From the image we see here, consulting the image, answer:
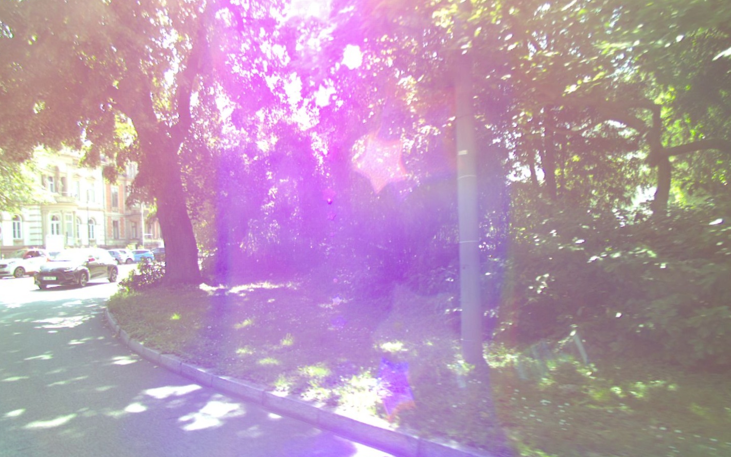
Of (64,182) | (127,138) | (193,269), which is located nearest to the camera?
(193,269)

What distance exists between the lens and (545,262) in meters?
8.14

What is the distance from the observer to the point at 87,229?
5943 cm

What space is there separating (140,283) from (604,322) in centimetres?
1259

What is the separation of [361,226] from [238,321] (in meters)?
5.01

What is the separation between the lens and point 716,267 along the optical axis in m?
5.49

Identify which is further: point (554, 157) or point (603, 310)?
point (554, 157)

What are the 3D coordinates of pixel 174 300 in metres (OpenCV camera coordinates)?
(-4.60, 1.68, 11.99)

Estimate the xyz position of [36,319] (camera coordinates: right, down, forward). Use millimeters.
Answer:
(-7535, 2014, 11161)

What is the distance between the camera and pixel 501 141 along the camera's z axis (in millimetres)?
10403

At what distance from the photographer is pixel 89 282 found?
63.9 ft

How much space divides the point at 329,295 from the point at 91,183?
194 feet

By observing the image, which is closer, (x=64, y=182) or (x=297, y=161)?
(x=297, y=161)

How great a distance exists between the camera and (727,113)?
9606mm

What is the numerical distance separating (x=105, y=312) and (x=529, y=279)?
9328 millimetres

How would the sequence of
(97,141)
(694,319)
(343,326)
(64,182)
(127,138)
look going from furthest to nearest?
(64,182) > (97,141) > (127,138) > (343,326) > (694,319)

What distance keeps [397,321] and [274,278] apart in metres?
8.90

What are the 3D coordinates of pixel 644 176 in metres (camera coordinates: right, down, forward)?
(8.49, -1.54, 16.48)

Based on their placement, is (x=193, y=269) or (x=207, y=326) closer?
(x=207, y=326)

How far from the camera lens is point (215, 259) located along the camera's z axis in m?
19.9

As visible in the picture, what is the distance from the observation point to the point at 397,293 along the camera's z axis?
963cm

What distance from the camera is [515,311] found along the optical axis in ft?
22.0

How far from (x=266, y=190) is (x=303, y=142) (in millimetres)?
5773
